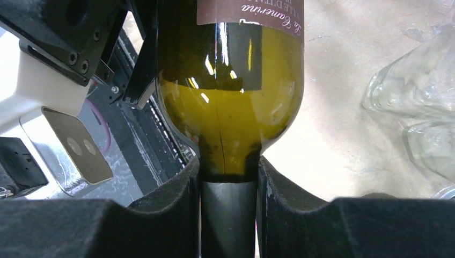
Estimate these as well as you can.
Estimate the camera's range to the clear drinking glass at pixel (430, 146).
30.3 cm
